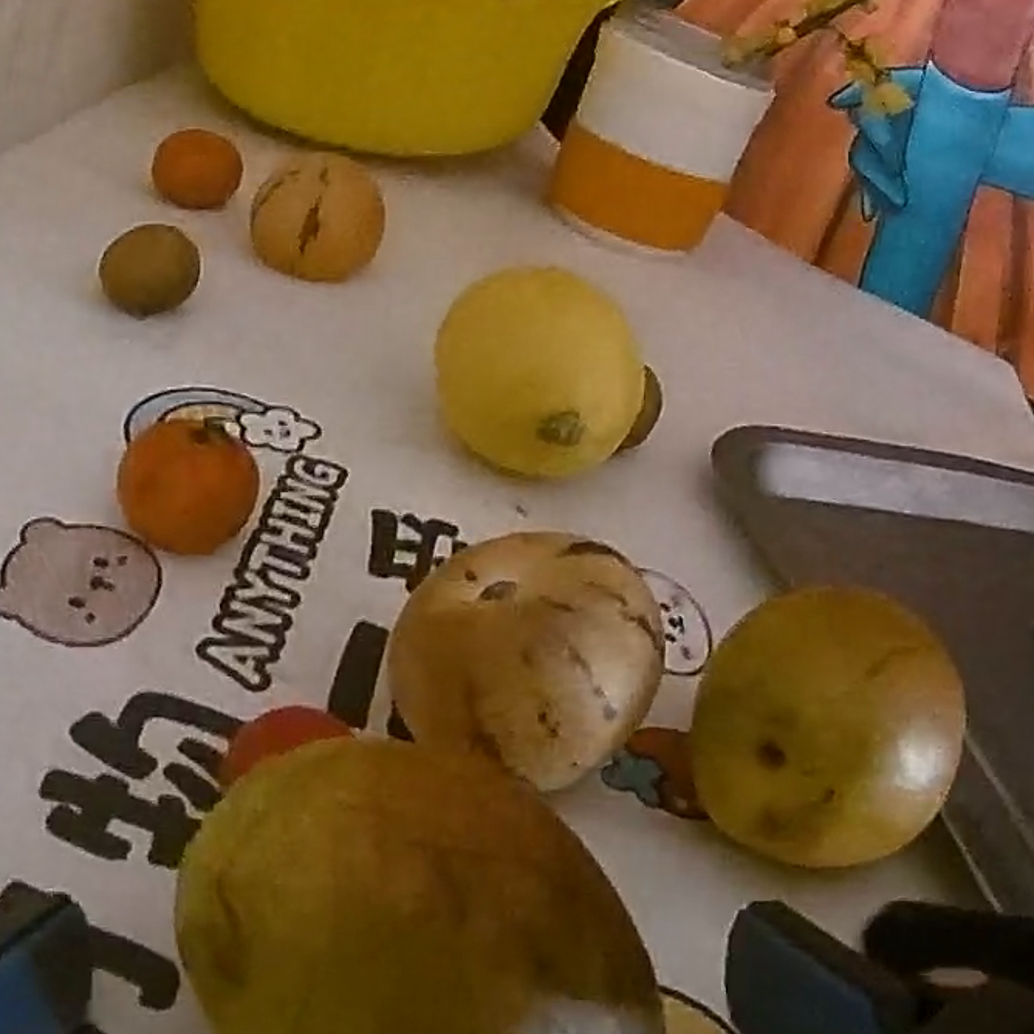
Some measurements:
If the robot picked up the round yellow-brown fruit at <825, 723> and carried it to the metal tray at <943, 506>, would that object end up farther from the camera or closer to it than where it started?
farther
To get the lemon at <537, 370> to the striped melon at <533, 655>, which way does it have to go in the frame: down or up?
down
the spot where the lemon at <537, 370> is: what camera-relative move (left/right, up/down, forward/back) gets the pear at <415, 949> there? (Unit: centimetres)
right: 3.1; up: 9.9; forward: 15.2
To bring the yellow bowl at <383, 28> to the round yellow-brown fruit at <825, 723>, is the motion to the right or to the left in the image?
right
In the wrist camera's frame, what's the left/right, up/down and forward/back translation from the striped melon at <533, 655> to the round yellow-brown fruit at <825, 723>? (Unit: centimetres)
right: 5.4; down: 1.2; forward: 0.8
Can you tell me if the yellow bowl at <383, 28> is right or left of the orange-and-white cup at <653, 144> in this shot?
left
